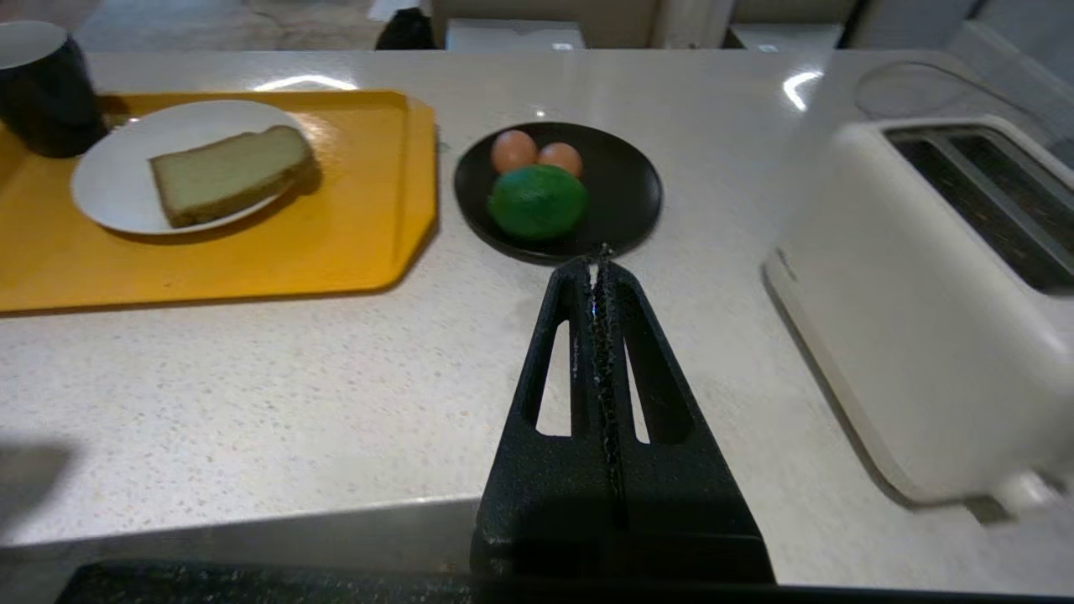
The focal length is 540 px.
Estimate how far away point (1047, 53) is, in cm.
60.9
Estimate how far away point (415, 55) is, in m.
0.698
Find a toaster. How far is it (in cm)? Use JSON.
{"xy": [931, 311], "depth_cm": 31.0}
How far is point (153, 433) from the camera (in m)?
0.367
